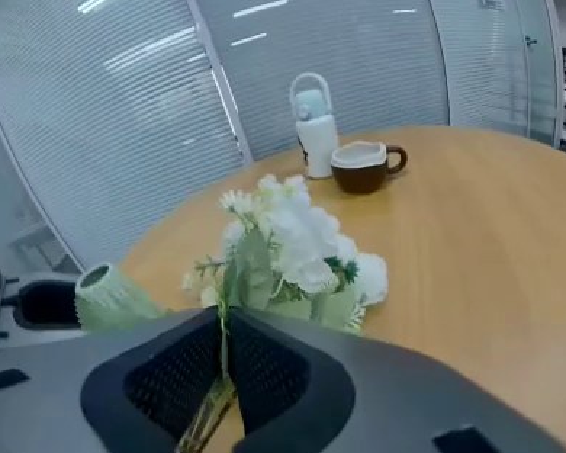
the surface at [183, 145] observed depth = 75.5 cm
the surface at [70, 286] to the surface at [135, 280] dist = 18.0 cm
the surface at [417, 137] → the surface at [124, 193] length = 108.9 cm
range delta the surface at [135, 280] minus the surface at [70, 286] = 17.0 cm
